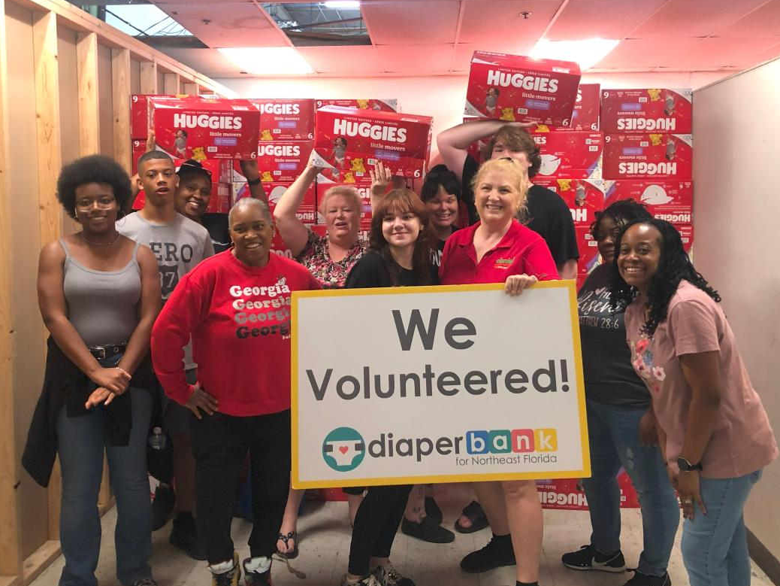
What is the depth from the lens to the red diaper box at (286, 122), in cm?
318.8
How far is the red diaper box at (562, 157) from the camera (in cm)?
292.6
